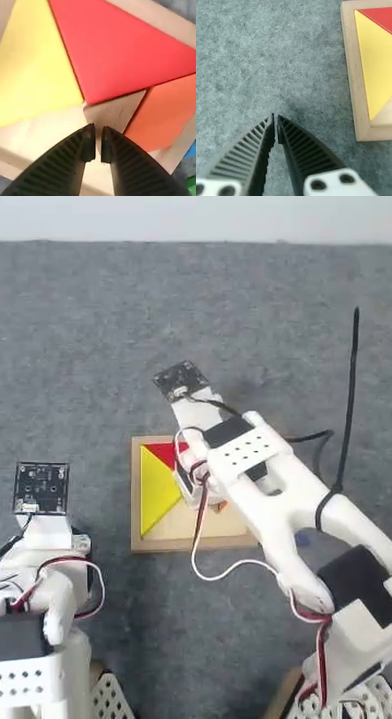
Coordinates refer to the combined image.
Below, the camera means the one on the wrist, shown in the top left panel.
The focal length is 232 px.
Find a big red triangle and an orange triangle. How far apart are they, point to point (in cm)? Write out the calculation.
Big red triangle: at (115, 48), depth ≈ 11.2 cm
Orange triangle: at (172, 110), depth ≈ 12.1 cm
Offset in the image plane ≈ 4.2 cm
Depth offset = 12.1 - 11.2 = 0.9 cm
Distance = √(offset in the image plane² + depth offset²) = √(4.2² + 0.9²) = 4.3 cm
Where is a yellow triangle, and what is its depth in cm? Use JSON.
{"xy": [27, 79], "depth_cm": 11.8}
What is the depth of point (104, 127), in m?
0.122
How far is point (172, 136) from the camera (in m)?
0.125
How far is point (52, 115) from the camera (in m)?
0.130
